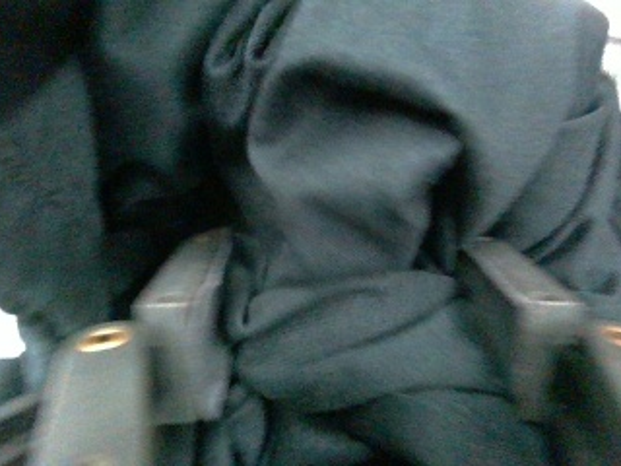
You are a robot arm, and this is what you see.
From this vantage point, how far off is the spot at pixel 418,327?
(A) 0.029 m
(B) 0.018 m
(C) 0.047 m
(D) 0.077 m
D
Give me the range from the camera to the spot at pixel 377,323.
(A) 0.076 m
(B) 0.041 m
A
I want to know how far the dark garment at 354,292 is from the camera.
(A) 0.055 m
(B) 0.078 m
B
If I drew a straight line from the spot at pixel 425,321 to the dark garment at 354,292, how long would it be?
0.014 m
